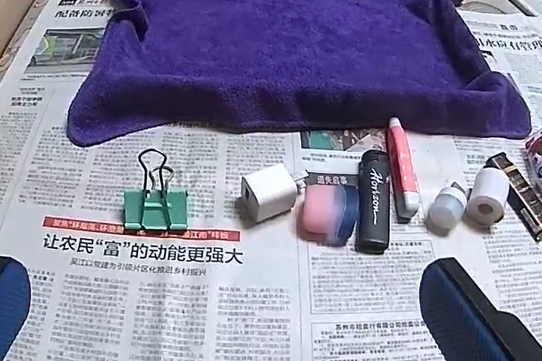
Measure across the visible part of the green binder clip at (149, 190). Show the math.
Physical size ≈ 3.9 cm
Opposite edges: (126, 190), (185, 190)
Apparent size = 185 − 126 = 59 px
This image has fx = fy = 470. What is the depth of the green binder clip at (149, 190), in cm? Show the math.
Depth = focal length × physical size / apparent size = 470 × 3.9 / 59 = 31.1 cm
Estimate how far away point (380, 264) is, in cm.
28.4
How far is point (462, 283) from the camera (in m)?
0.091
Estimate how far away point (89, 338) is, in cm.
24.7
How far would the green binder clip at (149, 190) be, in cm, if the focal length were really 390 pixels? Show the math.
Depth = focal length × physical size / apparent size = 390 × 3.9 / 59 = 25.8 cm
